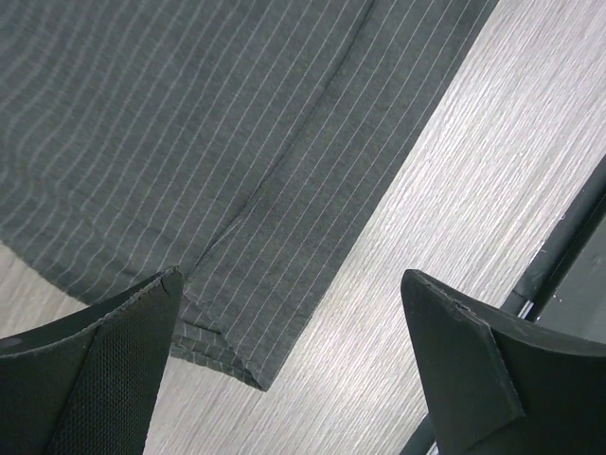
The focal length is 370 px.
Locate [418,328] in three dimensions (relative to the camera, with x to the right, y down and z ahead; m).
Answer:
(0.040, 0.035, 0.130)

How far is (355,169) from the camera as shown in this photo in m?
0.28

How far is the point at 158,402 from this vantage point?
1.011 ft

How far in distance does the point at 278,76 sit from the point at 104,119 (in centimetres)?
13.6

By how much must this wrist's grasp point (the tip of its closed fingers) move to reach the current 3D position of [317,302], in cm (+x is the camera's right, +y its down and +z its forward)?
(1.4, 3.8, 13.7)

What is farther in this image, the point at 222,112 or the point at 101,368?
the point at 222,112

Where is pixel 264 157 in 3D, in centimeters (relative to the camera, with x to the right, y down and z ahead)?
(-3.0, -5.5, 28.3)

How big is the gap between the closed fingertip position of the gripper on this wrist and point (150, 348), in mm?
59

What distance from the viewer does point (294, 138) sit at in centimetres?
28.2

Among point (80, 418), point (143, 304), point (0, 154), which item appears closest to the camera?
point (80, 418)

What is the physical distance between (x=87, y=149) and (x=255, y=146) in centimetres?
12.8

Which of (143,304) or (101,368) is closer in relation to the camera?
(101,368)

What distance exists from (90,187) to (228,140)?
4.41 inches

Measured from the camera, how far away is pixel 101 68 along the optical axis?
0.902 ft

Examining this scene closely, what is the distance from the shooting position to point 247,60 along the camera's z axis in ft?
0.90

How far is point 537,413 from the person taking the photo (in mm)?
68

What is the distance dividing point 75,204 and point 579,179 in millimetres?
396

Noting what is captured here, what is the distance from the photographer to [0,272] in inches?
11.56

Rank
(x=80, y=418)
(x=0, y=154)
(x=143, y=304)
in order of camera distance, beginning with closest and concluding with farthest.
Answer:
(x=80, y=418), (x=143, y=304), (x=0, y=154)

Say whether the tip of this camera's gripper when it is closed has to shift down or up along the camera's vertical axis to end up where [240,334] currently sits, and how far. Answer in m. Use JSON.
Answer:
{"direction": "down", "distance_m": 0.063}

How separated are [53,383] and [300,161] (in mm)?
232

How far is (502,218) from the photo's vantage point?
0.30 meters

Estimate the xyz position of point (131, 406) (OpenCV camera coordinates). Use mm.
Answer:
(-48, 49, 102)

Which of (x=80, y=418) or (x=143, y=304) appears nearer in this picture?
(x=80, y=418)

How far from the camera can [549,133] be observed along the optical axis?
29.0 centimetres

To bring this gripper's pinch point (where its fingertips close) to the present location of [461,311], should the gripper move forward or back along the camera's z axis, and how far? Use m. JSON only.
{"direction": "back", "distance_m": 0.052}

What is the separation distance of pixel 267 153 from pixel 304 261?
3.43 inches
